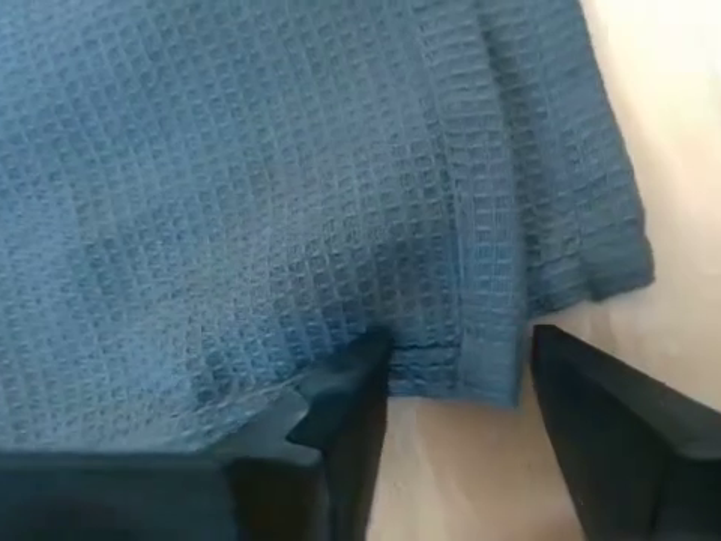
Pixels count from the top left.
> How far apart sideways are the gripper tips and the cloth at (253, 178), and in what direction? Roughly is fine. Write numbers in words.
Two inches left
